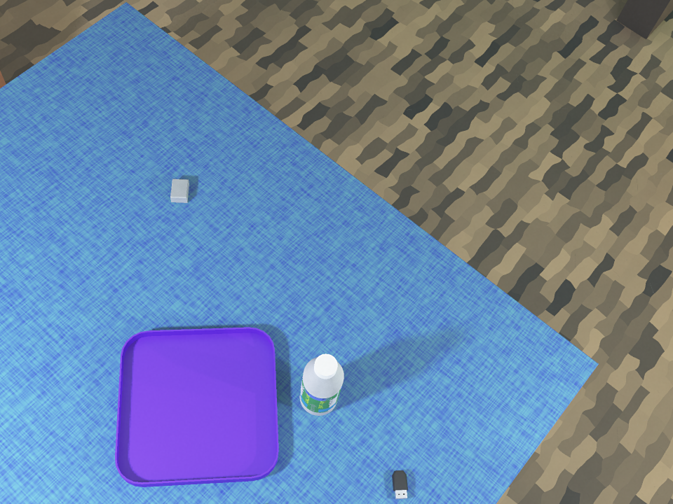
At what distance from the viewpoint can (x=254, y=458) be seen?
1.107 metres

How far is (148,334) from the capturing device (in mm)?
1172

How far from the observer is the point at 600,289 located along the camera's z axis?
2256mm

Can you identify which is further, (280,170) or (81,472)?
(280,170)

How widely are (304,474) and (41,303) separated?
469 mm

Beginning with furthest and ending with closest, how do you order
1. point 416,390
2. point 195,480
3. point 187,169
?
point 187,169 > point 416,390 > point 195,480

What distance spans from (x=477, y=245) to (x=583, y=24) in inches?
39.12

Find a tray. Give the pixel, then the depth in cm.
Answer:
(197, 407), 113.3 cm

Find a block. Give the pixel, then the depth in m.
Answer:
[179,190], 1.280 m

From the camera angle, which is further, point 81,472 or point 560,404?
point 560,404

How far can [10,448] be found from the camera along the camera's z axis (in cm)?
108.7

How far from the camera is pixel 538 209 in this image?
2.363 meters

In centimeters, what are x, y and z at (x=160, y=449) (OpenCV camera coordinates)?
(-24.4, 27.5, 110.1)

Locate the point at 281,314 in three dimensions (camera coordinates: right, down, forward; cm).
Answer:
(-8.4, 9.6, 121.5)

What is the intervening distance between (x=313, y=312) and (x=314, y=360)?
0.520 feet

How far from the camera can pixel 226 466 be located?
1099 millimetres

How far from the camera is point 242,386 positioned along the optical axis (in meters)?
1.154

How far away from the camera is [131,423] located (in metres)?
1.115

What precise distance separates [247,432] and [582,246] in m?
1.490
